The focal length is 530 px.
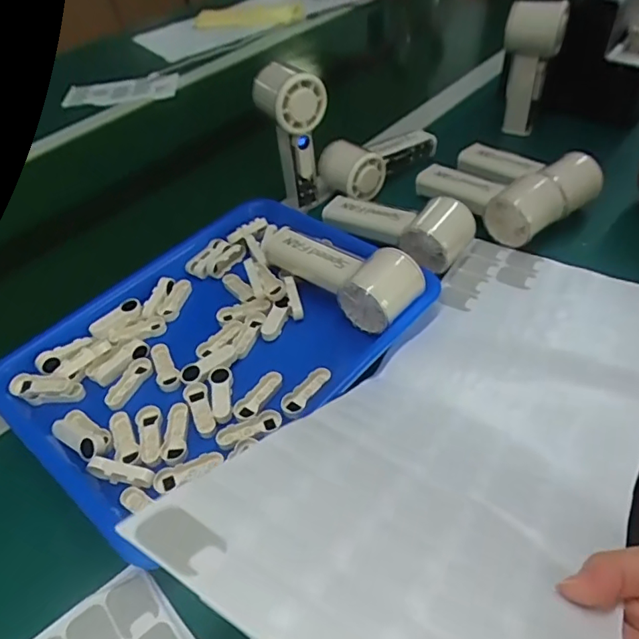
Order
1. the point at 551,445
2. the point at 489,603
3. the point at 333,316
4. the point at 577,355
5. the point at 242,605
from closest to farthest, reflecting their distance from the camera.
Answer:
the point at 242,605 < the point at 489,603 < the point at 551,445 < the point at 577,355 < the point at 333,316

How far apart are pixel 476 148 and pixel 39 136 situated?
0.99 metres

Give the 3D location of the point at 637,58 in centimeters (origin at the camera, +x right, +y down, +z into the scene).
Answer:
(39.7, -32.6, 66.7)

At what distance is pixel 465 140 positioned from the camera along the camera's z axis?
74.7 cm

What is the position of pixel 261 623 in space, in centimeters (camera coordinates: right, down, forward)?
(-2.0, 10.8, 18.9)

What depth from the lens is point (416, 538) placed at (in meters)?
0.26

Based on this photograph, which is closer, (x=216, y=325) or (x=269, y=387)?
(x=269, y=387)

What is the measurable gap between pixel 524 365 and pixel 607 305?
4.38 inches

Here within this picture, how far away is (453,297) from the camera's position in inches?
19.52

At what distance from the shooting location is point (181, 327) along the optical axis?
0.51 meters

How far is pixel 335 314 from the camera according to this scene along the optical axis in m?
0.49

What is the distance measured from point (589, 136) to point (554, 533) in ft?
1.76

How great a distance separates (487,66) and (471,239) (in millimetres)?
436

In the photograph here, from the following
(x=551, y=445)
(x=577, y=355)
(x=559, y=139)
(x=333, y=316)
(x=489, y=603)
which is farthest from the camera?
(x=559, y=139)

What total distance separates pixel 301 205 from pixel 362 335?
0.688 ft

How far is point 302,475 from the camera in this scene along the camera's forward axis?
281mm

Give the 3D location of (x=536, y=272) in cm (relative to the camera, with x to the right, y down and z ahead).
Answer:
(20.7, -4.4, 50.9)

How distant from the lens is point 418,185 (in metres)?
0.60

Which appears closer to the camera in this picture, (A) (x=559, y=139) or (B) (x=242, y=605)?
(B) (x=242, y=605)

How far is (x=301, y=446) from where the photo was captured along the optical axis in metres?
0.31

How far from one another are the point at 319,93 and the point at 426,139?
17.5 centimetres

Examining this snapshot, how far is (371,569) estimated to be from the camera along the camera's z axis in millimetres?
233

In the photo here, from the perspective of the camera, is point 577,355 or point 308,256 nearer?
point 577,355
